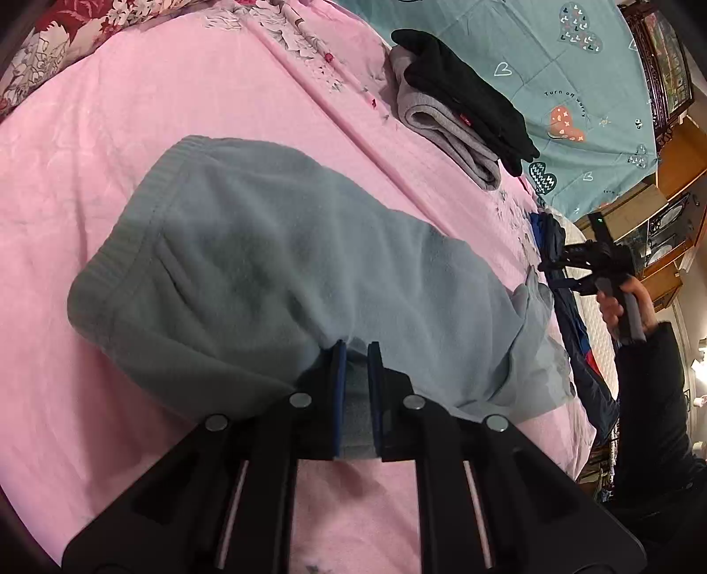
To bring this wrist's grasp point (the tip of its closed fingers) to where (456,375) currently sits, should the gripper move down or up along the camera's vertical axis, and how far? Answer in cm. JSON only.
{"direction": "down", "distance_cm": 2.7}

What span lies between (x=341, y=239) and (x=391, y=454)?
89 mm

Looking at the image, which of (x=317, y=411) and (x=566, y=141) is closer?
(x=317, y=411)

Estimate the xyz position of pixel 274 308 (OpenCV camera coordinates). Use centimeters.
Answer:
(-2.9, 1.0, 9.6)

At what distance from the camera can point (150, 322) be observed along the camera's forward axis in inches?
2.60

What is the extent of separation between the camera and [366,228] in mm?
139

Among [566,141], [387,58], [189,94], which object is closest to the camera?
[189,94]

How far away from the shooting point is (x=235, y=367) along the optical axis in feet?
0.264

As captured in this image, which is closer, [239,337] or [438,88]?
[239,337]

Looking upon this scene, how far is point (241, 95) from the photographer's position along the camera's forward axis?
0.156m

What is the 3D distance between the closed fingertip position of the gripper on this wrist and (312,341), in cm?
3.3

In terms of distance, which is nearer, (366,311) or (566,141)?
(366,311)

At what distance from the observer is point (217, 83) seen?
0.145 m

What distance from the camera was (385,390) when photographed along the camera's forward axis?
0.085 metres

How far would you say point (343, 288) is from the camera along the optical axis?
0.118 metres

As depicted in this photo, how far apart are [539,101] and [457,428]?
0.763 metres

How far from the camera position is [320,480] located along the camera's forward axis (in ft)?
0.279

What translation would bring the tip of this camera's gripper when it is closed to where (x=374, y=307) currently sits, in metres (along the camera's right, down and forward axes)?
(0.011, -0.021, 0.007)

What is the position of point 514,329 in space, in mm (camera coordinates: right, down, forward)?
(148, 45, 217)

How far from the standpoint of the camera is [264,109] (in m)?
0.165

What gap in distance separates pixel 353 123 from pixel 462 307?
0.627 feet

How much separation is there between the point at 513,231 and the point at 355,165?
37.6 centimetres

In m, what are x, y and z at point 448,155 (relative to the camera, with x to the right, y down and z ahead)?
(0.141, -0.185, 0.355)

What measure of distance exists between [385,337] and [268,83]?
22.0cm

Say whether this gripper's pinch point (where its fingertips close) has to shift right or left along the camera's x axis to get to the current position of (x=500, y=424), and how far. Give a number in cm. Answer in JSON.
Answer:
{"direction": "right", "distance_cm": 4.2}

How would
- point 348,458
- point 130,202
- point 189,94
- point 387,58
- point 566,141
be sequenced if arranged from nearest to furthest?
point 130,202
point 348,458
point 189,94
point 387,58
point 566,141

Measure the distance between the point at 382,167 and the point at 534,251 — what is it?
0.473 metres
